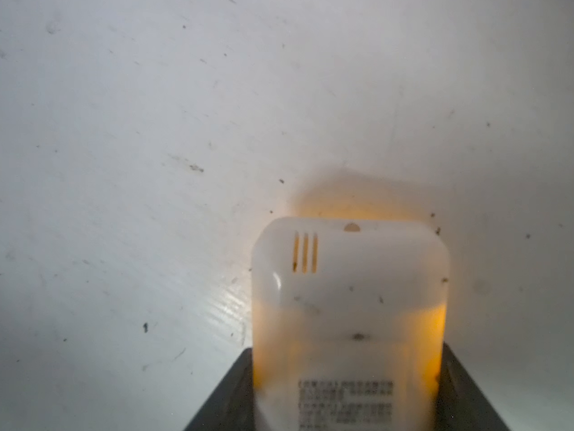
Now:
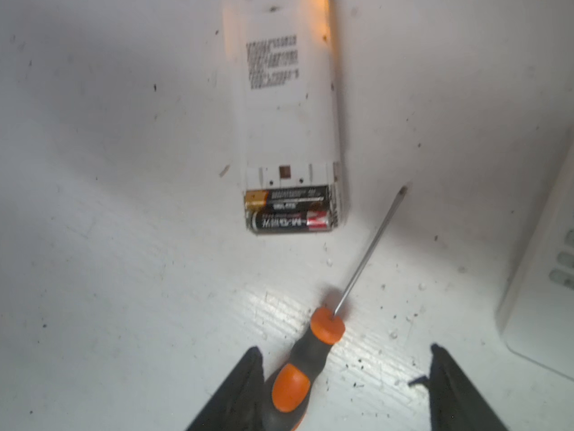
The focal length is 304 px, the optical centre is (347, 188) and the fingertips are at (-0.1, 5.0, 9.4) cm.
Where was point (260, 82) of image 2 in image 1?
out of view
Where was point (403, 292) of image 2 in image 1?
out of view
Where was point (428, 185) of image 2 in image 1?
out of view
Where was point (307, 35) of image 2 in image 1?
[410, 380]
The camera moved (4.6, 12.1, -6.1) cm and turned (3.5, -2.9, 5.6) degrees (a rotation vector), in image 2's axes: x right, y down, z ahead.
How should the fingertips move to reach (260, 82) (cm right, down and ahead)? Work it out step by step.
Same point in image 1: out of view, so can't triangulate
Estimated depth ≈ 14.6 cm
Right of the camera ≈ -4.2 cm
Down from the camera ≈ -4.8 cm
From the fingertips = (right, down, depth) − fingertips = (-4.2, -4.8, 14.6) − (-0.1, 5.0, 9.4) = (-4.1, -9.8, 5.2) cm
Between the fingers? no
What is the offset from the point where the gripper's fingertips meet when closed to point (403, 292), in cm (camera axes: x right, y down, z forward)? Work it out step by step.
Same point in image 1: out of view, so can't triangulate
Estimated depth ≈ 15.8 cm
Right of the camera ≈ 2.9 cm
Down from the camera ≈ 5.1 cm
From the fingertips = (right, down, depth) − fingertips = (2.9, 5.1, 15.8) − (-0.1, 5.0, 9.4) = (3.0, 0.1, 6.4) cm
Between the fingers? no
